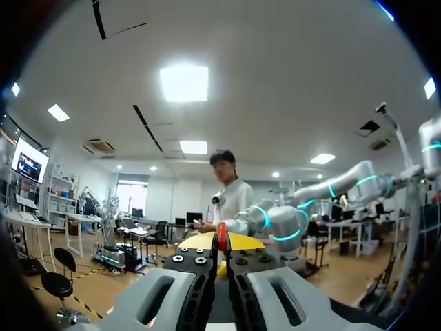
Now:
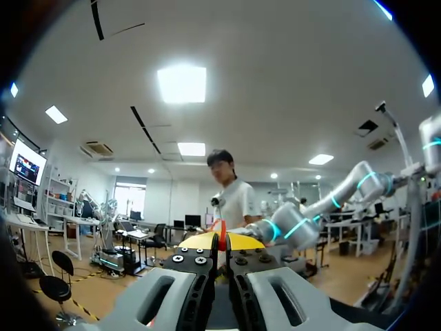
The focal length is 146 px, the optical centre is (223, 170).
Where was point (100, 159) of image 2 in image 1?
[103, 157]
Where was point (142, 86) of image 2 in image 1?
[145, 85]
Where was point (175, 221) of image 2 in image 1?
[176, 219]
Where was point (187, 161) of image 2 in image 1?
[189, 159]
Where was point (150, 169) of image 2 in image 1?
[152, 166]
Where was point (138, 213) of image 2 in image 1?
[140, 210]
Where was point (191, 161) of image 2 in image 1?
[193, 159]
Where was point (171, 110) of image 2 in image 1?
[173, 109]
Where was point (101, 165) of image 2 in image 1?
[103, 162]
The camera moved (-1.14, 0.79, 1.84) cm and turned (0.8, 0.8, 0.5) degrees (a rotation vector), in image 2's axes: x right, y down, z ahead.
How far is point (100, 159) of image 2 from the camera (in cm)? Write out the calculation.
Same point in image 1: (103, 157)
Lens distortion: too large to triangulate
Estimated depth ≈ 339.2 cm
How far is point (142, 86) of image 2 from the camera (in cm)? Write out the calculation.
Same point in image 1: (145, 85)
Lens distortion: too large to triangulate
Estimated depth ≈ 148.4 cm
